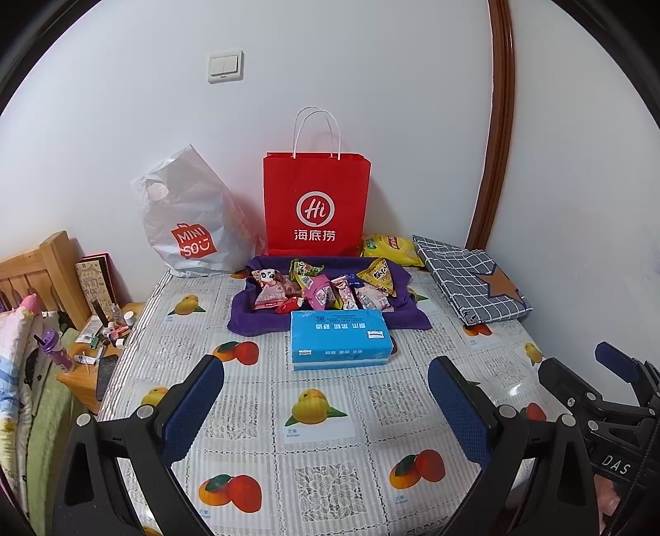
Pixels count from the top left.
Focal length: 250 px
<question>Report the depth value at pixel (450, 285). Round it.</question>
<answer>about 54 cm</answer>
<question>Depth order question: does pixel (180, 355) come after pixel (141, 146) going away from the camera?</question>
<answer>no</answer>
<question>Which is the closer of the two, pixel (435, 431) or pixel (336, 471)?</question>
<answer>pixel (336, 471)</answer>
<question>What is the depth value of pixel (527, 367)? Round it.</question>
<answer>about 38 cm</answer>
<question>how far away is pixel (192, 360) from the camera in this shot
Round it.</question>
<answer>about 38 cm</answer>
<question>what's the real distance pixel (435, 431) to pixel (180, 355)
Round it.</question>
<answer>about 44 cm</answer>
